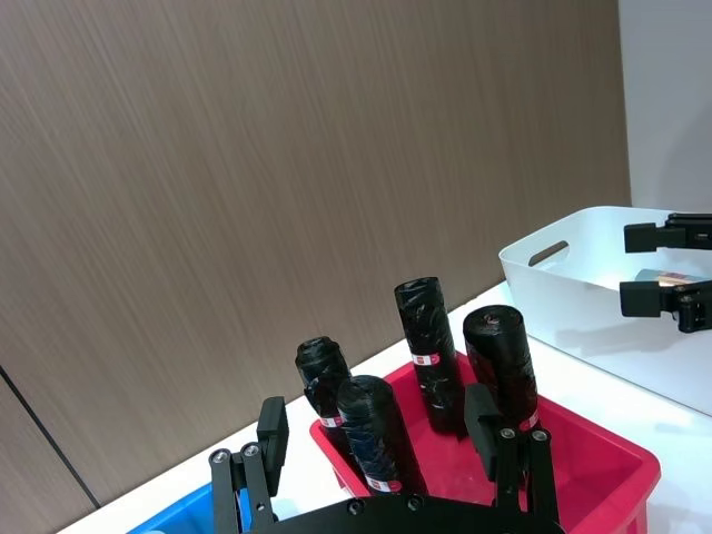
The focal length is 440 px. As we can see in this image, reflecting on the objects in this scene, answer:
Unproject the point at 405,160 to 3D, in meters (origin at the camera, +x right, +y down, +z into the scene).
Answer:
(0.067, -0.141, 0.622)

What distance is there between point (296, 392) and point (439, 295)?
0.937ft

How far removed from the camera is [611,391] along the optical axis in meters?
0.456

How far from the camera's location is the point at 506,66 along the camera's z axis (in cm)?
67.1

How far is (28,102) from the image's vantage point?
0.422 meters

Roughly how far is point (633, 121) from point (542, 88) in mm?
236

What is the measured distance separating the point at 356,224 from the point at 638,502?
1.404ft

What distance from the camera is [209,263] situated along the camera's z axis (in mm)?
526

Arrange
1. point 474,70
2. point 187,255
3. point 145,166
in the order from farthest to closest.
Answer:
point 474,70, point 187,255, point 145,166

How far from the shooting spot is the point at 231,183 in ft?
1.709

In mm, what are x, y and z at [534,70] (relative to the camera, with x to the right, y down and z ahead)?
(283, -305, 698)

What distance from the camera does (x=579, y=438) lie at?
0.347m

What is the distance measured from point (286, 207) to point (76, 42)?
0.271 meters

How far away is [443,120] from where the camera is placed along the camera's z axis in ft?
2.094

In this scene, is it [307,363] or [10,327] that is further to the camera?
[10,327]

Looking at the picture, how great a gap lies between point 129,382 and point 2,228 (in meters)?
0.209

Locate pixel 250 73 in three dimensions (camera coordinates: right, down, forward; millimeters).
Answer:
(-125, -217, 508)

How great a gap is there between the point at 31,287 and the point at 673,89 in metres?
0.970

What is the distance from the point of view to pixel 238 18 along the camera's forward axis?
491 millimetres

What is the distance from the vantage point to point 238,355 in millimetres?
563

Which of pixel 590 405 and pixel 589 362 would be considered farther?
pixel 589 362

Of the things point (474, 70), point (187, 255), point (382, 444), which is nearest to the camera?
point (382, 444)

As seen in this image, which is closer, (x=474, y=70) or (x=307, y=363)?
(x=307, y=363)
